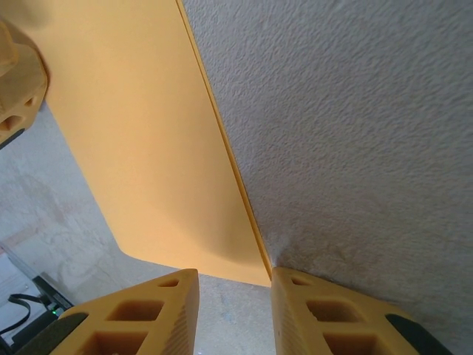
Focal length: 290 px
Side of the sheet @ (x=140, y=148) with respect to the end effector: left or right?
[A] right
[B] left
B
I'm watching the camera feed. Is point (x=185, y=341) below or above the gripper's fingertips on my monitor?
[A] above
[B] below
B
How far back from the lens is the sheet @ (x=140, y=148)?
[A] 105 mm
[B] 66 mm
A
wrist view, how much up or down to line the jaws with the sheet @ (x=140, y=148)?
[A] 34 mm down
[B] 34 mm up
B
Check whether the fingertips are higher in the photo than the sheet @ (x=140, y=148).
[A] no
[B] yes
A
